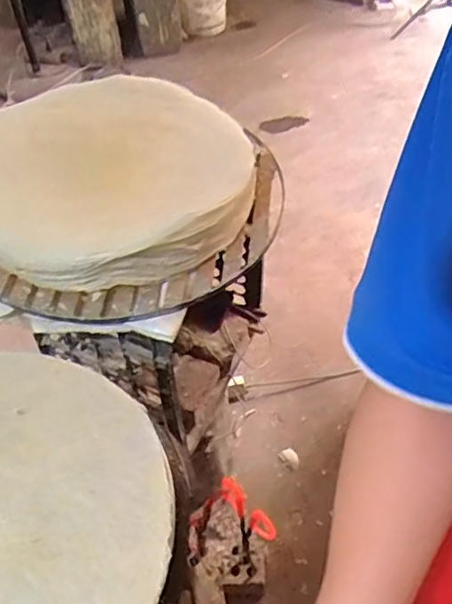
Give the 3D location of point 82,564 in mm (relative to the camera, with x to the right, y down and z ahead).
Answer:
(-116, 214, 486)

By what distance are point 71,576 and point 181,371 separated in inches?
26.22

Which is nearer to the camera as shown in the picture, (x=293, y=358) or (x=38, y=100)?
(x=38, y=100)

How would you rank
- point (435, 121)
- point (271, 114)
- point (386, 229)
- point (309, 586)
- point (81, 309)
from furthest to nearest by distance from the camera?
point (271, 114), point (309, 586), point (81, 309), point (386, 229), point (435, 121)

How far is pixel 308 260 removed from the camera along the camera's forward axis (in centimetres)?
211.4

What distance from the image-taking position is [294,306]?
188.7cm

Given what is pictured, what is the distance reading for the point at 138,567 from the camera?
1.577 feet

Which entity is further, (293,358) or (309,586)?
(293,358)

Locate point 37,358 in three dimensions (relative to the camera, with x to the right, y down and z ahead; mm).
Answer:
(-194, 59, 628)

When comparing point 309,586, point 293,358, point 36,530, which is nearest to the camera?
point 36,530

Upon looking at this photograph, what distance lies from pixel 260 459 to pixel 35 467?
3.380ft

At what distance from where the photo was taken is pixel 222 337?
1218mm

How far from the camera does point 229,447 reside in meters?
1.51

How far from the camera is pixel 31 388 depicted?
0.60 meters

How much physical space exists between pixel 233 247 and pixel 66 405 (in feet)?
1.07

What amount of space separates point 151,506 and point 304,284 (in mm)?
1532

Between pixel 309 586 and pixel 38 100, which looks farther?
pixel 309 586

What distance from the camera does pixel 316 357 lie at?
5.652ft

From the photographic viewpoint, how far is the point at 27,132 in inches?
34.22

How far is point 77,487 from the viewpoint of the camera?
53.3 centimetres

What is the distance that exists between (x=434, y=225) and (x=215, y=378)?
2.865ft

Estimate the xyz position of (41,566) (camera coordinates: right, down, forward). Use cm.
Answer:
(-15.0, 21.4, 48.5)

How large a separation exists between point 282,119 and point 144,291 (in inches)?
86.98
